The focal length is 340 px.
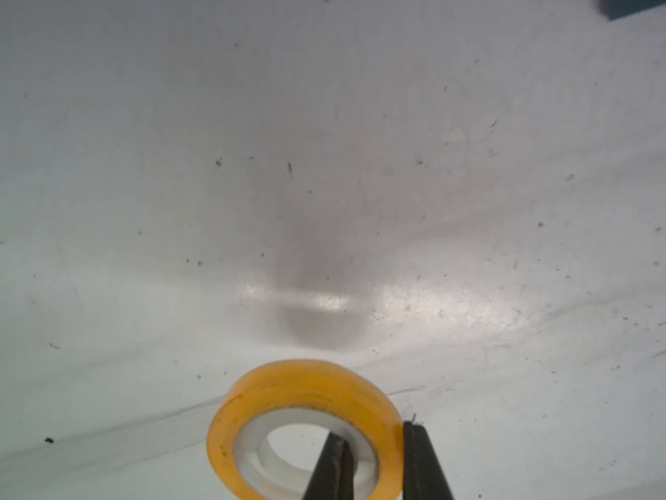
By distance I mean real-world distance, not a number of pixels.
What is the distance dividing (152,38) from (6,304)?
4.18 inches

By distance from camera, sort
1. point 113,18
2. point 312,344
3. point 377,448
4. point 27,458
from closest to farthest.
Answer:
point 377,448 < point 113,18 < point 312,344 < point 27,458

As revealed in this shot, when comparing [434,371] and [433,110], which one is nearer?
[433,110]

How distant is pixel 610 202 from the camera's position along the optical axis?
0.12 metres

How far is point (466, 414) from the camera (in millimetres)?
151

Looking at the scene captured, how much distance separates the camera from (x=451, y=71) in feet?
0.34

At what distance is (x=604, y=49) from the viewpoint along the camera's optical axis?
9.8 cm

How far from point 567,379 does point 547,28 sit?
0.13 metres

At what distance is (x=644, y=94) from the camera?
102 mm

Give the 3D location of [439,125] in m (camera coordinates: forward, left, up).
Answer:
(0.109, -0.036, 0.038)

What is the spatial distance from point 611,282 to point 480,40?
3.99 inches

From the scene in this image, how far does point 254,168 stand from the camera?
0.383ft

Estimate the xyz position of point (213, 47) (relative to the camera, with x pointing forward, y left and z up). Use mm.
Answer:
(105, 35, 57)

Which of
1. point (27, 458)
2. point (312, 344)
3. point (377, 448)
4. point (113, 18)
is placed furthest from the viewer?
point (27, 458)

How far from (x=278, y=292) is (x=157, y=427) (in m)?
0.08

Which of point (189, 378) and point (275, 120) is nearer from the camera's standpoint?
point (275, 120)

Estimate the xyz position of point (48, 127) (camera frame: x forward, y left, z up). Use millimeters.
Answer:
(115, 88, 36)

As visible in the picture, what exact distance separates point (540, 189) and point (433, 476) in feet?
0.31

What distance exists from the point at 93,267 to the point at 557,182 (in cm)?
16.8

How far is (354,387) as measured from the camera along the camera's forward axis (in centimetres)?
8.4

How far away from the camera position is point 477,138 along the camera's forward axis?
0.11 metres

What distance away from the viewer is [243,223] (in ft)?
0.41

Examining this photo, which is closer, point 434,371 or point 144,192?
point 144,192
